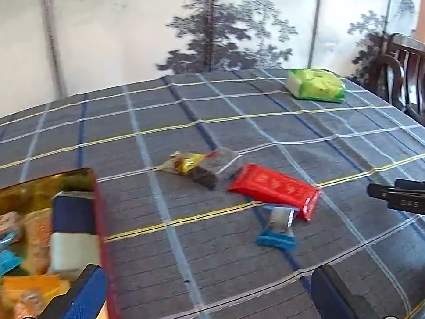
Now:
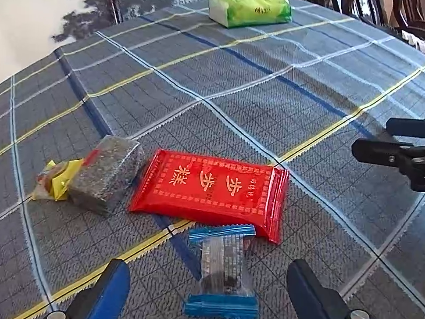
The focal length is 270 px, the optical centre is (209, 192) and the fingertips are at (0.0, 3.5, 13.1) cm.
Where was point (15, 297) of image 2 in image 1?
[140, 218]
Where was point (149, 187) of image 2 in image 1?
[243, 179]
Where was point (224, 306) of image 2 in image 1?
[279, 239]
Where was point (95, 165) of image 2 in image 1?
[214, 159]
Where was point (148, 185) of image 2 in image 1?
[242, 178]
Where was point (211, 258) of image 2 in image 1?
[277, 214]
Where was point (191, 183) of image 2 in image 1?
[267, 183]
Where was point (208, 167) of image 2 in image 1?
[278, 178]
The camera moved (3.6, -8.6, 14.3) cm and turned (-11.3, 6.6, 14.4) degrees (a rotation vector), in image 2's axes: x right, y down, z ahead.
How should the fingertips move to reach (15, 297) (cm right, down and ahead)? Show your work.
Match in image 1: (140, 218)
Lens distortion: too large to triangulate
Estimated depth ≈ 15.7 cm
Right of the camera ≈ -15.0 cm
Down from the camera ≈ 8.1 cm
From the fingertips = (right, down, depth) − fingertips = (-15.0, 8.1, 15.7) − (0.0, 3.5, 13.1) = (-15.0, 4.6, 2.6) cm
If I closed now, would that point be between the fingertips? no
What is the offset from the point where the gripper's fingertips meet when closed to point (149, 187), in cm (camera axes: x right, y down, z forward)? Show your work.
Match in image 1: (243, 179)
Lens distortion: small
Without the rotation = (243, 179) rotated by (11.3, -6.6, -14.4) degrees = (201, 121)
Disparity in y = 121 − 187 = -66 px
Pixels from centre = 121 − 192 = -71 px
Depth = (focal length × move down − pixels from centre × move ahead) / disparity = (270 × (-8.6) − (-71) × 14.3) / (-66) = (-2322 − (-1015.3)) / (-66) = -1306.7 / (-66) = 19.8 cm
Right of the camera = (x − centre x) × depth / focal length = (149 − 209) × 19.8 / 270 = -4.4 cm
Down from the camera = (y − centre y) × depth / focal length = (187 − 192) × 19.8 / 270 = -0.4 cm
From the fingertips = (right, down, depth) − fingertips = (-4.4, -0.4, 19.8) − (0.0, 3.5, 13.1) = (-4.4, -3.9, 6.7) cm
If I closed now, would that point be between the fingertips? no
